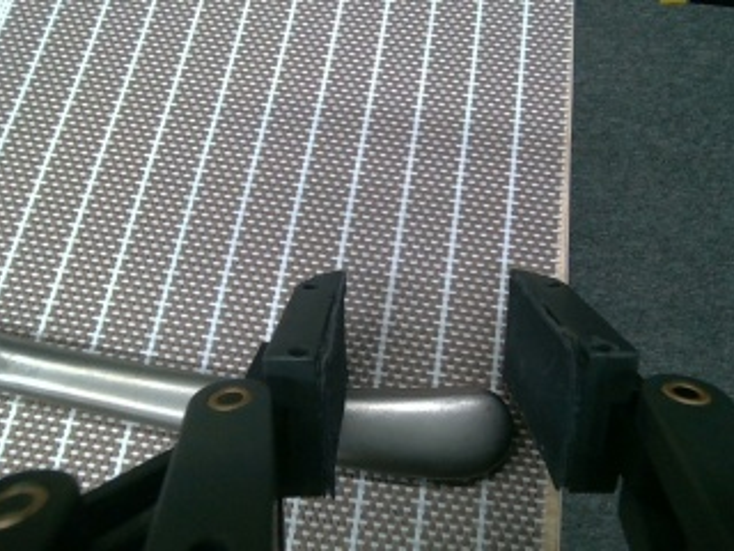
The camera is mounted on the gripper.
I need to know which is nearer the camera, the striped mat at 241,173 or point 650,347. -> The striped mat at 241,173.
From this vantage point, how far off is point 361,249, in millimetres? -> Approximately 119 mm.
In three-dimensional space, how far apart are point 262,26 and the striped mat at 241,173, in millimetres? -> Approximately 44 mm.
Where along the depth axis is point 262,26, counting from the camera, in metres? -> Approximately 0.137 m.
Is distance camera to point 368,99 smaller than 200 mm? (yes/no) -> Yes.
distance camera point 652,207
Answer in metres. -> Approximately 0.811 m.
